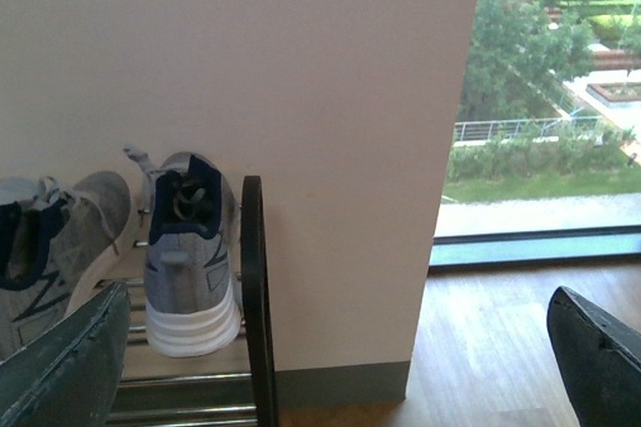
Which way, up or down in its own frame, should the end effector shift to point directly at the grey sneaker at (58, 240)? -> down
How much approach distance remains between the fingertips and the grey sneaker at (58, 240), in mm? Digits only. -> 288
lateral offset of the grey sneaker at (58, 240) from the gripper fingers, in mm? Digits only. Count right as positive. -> -224
